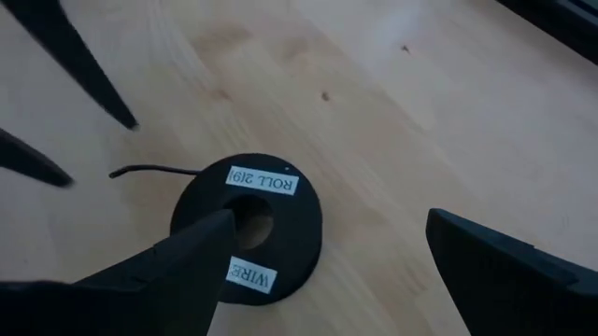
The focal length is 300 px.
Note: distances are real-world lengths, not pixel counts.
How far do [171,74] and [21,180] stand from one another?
0.375 feet

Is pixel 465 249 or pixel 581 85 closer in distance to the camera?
pixel 465 249

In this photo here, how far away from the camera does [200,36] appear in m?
0.231

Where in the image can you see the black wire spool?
[245, 229]

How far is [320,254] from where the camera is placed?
158 mm

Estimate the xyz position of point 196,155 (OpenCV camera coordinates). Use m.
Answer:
(-0.065, -0.008, 0.187)

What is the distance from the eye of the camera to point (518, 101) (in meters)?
0.192

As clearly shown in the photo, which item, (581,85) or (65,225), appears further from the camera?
(581,85)

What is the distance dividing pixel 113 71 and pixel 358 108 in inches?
7.07

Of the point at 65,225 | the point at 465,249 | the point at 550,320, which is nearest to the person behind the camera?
the point at 550,320

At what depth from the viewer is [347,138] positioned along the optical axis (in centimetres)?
18.7

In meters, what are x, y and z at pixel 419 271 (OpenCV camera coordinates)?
(0.059, 0.051, 0.152)

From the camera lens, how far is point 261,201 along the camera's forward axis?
13.8 centimetres

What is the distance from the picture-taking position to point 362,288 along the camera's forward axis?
0.150m

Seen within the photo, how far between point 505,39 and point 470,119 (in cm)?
7.9

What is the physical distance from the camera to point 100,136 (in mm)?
197

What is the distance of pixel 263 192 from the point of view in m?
0.134

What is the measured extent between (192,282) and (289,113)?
13.9 centimetres
